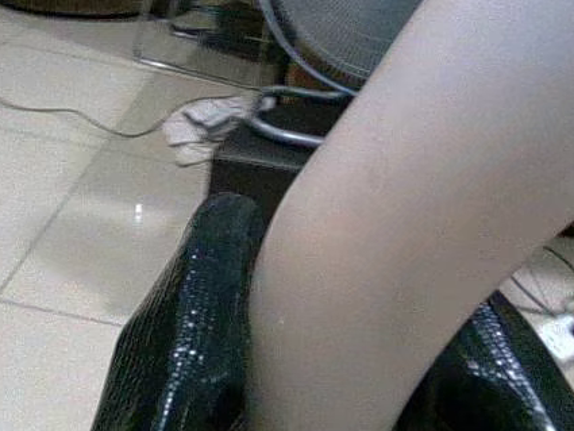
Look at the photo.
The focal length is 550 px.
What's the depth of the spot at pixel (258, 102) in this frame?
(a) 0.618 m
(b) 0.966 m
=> (b) 0.966 m
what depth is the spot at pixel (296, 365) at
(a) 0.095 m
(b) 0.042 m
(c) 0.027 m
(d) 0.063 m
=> (d) 0.063 m
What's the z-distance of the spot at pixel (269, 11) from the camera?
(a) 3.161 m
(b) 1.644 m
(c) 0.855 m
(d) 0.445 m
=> (c) 0.855 m
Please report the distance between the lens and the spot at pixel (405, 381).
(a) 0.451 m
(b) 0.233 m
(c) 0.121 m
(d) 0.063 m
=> (d) 0.063 m
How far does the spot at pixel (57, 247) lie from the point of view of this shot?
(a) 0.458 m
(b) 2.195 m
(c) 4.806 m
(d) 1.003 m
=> (d) 1.003 m
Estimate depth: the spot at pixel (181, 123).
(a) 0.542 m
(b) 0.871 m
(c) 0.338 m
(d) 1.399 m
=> (d) 1.399 m
